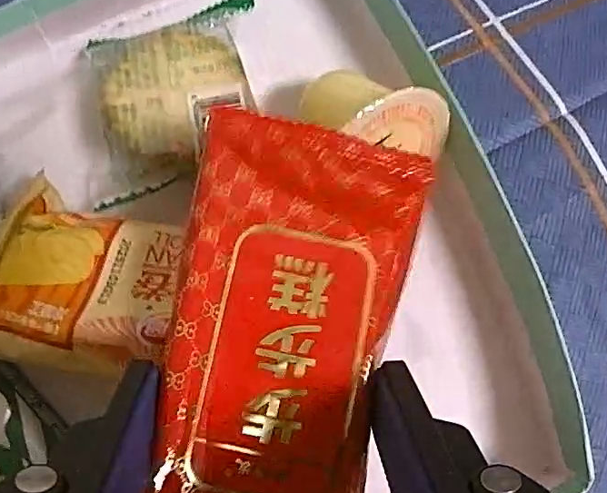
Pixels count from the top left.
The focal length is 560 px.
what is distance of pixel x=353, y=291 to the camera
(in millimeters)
Around 121 mm.
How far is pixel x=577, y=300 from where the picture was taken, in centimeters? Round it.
Around 18 cm.
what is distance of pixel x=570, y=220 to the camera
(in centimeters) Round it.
Around 19 cm.
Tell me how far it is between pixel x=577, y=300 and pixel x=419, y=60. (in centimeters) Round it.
Around 10 cm.
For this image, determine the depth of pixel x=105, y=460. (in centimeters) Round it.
Around 8 cm.
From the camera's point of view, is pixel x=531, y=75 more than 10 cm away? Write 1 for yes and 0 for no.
1
